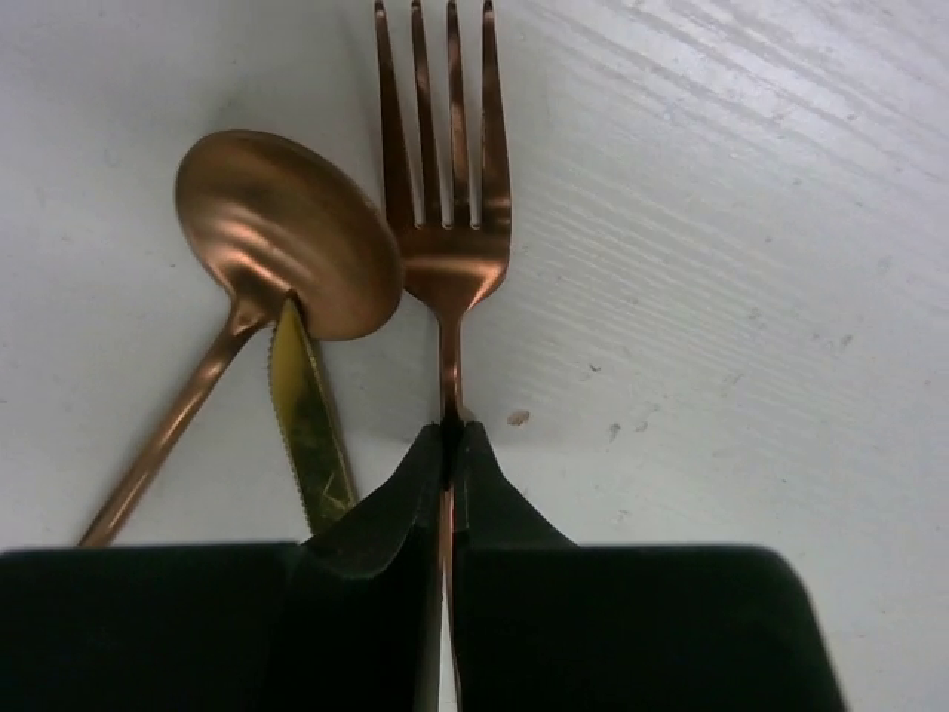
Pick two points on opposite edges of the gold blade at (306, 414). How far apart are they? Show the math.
Physical size ≈ 1.4 cm
Edge pixels: (278, 423), (334, 407)
Size in the image = √((334 − 278)² + (423 − 407)²) = 58 px
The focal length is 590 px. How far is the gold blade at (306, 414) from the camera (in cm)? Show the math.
Depth = focal length × physical size / size in the image = 590 × 1.4 / 58 = 14.2 cm
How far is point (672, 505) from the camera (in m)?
0.157
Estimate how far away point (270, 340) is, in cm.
13.9
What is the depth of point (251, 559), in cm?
3.3
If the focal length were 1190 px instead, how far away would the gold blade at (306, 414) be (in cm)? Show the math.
Depth = focal length × physical size / size in the image = 1190 × 1.4 / 58 = 28.7 cm
